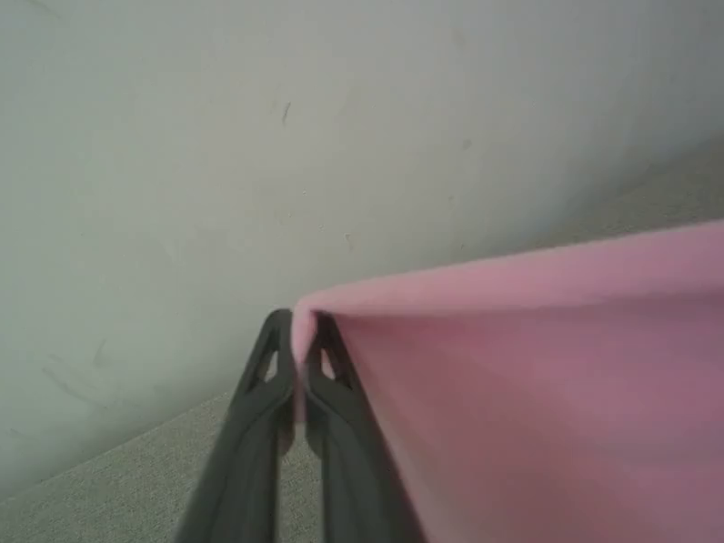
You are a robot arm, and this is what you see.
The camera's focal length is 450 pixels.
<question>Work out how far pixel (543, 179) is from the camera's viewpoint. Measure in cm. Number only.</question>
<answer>45</answer>
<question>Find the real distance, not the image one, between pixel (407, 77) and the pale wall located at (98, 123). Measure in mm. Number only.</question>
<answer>215</answer>
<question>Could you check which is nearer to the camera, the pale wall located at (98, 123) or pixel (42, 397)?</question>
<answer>pale wall located at (98, 123)</answer>
